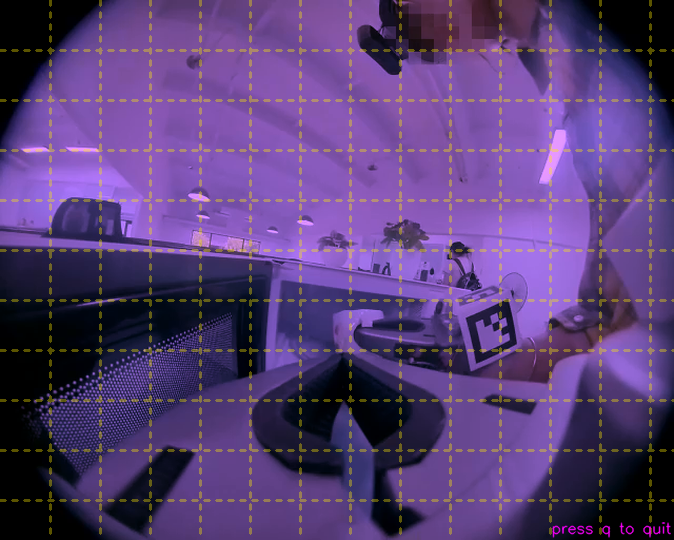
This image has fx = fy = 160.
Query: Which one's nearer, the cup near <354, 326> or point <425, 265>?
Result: the cup near <354, 326>
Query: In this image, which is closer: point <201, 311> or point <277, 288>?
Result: point <201, 311>
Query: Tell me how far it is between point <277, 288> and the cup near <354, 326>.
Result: 0.13 m
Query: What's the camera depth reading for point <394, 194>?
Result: 3.91 m
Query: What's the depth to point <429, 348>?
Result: 0.15 m
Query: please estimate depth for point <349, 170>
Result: 3.56 m
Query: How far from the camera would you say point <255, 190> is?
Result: 4.37 m
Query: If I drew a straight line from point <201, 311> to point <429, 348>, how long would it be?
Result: 0.22 m
